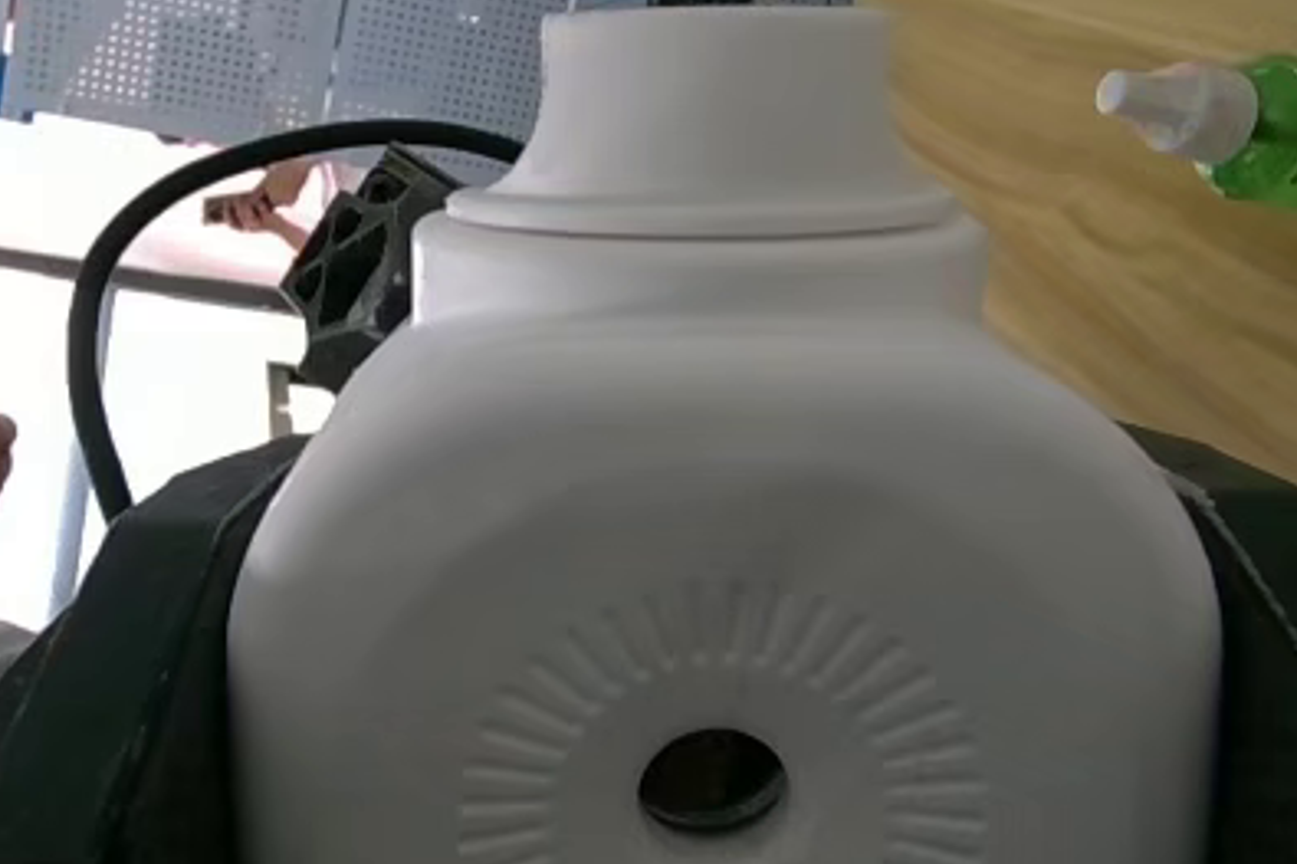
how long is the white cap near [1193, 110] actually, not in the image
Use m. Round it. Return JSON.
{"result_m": 0.04}
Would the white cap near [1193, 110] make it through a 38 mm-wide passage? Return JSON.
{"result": true}
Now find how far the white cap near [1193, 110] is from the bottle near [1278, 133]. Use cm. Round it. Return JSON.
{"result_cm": 3}
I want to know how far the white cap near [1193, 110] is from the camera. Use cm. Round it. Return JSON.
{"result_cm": 36}
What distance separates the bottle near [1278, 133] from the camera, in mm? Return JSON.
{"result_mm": 367}
